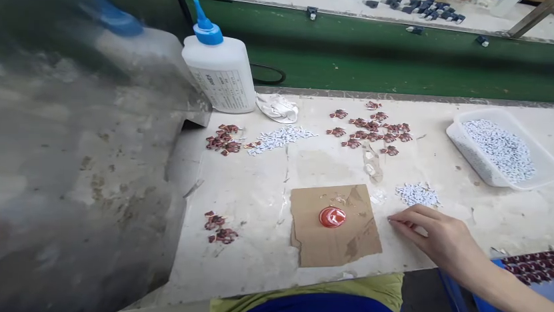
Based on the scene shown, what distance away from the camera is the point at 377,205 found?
0.318 meters

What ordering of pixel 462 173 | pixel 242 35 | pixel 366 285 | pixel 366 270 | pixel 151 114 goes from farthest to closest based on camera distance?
1. pixel 242 35
2. pixel 366 285
3. pixel 462 173
4. pixel 366 270
5. pixel 151 114

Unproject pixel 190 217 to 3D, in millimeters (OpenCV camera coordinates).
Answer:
(-113, 112, 324)

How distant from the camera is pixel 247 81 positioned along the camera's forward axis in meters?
0.321

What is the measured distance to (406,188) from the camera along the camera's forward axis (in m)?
0.326

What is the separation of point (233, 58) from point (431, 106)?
42.9 centimetres

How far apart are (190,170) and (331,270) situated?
279 mm

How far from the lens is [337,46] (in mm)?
510

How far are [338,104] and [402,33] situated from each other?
46.9 cm

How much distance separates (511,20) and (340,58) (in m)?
0.859

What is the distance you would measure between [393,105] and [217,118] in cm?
35.9

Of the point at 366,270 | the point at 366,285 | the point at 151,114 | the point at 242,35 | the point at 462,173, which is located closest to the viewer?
the point at 151,114

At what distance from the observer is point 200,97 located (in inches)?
13.51

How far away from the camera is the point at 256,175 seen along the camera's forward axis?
346 millimetres

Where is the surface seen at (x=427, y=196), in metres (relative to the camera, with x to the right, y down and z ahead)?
(0.261, 0.093, 0.314)

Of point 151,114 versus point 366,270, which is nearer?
point 151,114

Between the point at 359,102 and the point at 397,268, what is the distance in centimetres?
38.9

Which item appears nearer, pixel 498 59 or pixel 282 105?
pixel 282 105

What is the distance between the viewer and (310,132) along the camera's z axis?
37.9 centimetres

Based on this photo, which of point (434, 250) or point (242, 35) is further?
point (242, 35)

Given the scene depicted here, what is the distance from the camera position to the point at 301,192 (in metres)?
0.330

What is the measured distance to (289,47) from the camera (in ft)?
1.639

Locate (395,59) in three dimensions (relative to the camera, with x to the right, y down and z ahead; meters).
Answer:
(0.326, -0.355, 0.504)
